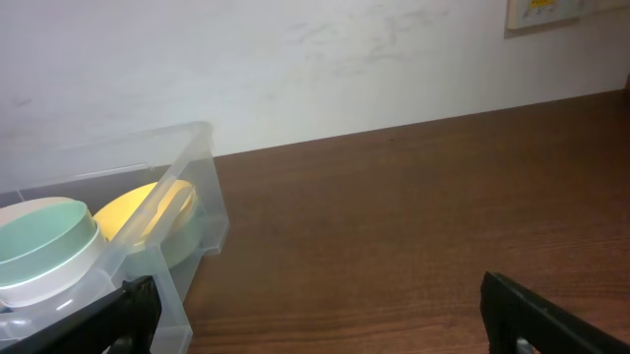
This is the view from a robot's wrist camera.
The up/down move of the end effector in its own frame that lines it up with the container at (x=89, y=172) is 95 millimetres down.
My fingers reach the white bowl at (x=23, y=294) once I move 211 millimetres to the left, 103 millimetres down and 100 millimetres forward.
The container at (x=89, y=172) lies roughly 428 millimetres from the fingertips.
